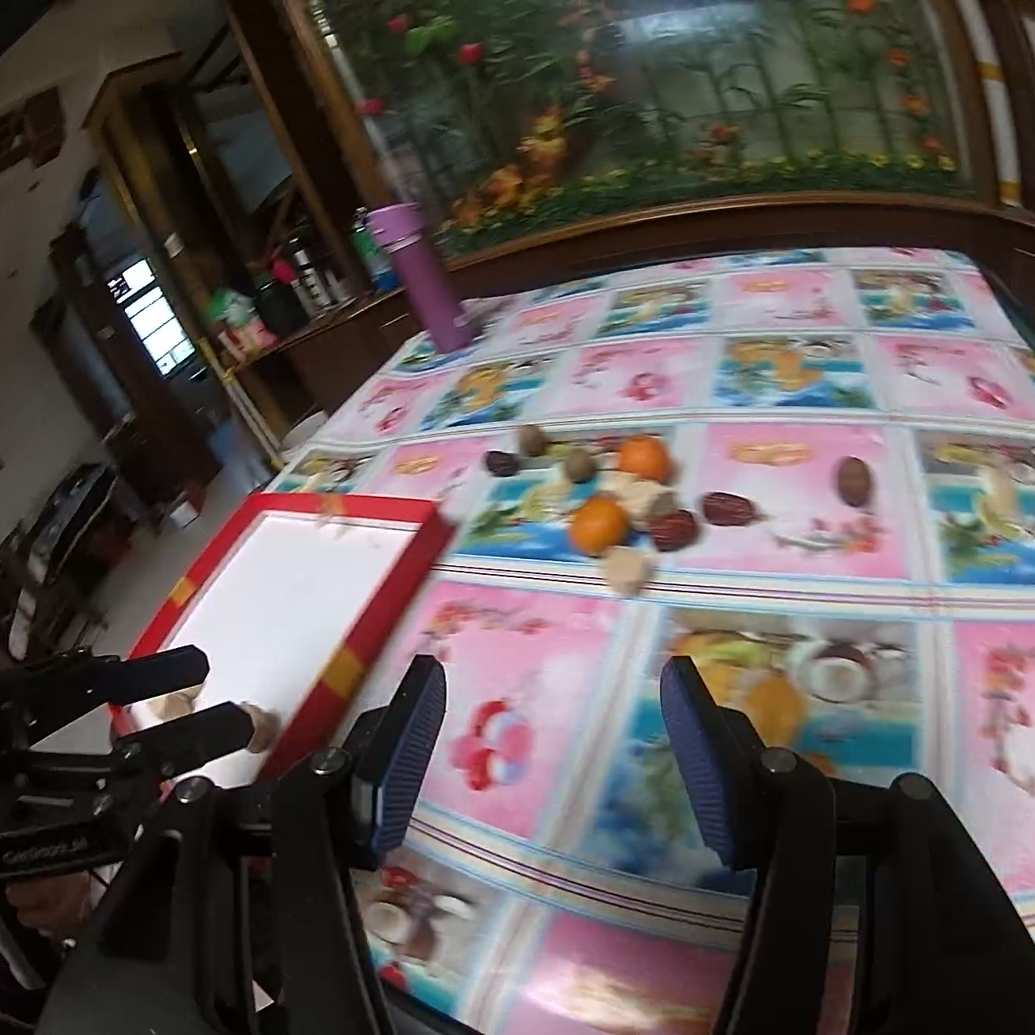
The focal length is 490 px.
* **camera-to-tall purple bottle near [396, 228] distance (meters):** 0.491
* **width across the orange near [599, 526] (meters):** 0.032
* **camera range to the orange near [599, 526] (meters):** 0.254
